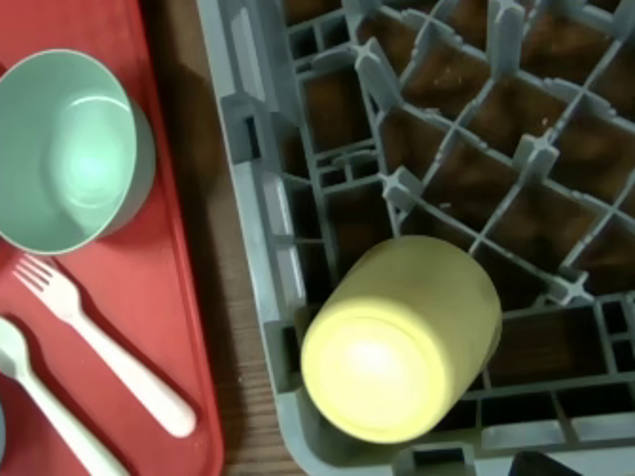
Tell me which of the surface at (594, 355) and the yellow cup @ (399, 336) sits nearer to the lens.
The yellow cup @ (399, 336).
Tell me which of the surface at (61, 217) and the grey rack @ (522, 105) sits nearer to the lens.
The grey rack @ (522, 105).
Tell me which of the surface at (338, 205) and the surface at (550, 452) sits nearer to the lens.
The surface at (550, 452).
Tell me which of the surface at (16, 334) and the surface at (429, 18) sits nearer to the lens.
The surface at (429, 18).
